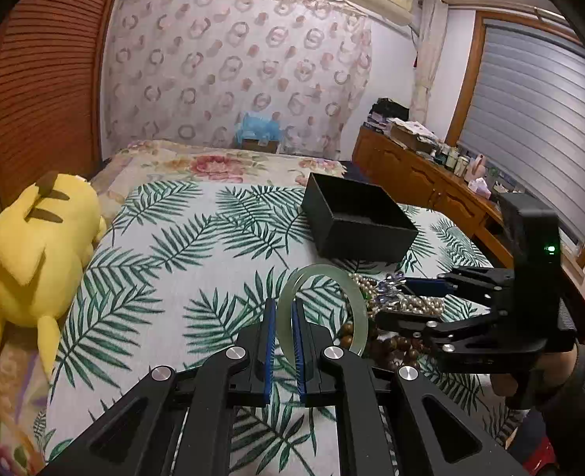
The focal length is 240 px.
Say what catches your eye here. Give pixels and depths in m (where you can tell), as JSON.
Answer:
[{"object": "pale green jade bangle", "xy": [357, 304]}, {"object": "yellow plush toy", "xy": [38, 261]}, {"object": "wooden dresser", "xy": [422, 175], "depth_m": 1.517}, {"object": "wooden wardrobe", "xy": [41, 88]}]

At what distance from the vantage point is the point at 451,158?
5.056 ft

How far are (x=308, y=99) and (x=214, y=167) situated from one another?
1.299 metres

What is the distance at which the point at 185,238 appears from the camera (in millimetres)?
264

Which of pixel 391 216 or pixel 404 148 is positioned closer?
pixel 391 216

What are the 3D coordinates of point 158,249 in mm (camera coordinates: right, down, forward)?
(-148, 12, 237)

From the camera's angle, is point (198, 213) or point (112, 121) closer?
point (198, 213)

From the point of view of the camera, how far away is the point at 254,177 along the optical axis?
111.7 centimetres

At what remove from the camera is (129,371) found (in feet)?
0.423

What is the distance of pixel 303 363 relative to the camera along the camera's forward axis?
7.8 centimetres

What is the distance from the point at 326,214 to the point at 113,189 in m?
0.808

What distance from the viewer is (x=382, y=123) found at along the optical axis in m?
1.950

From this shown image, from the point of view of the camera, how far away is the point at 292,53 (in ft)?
5.264

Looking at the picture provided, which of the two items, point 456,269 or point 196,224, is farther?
point 196,224

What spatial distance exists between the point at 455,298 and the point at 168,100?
2166 mm

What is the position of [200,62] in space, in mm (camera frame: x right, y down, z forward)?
(-719, -1419, 1450)

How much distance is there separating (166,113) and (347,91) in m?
1.608

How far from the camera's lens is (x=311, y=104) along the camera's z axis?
192.6cm
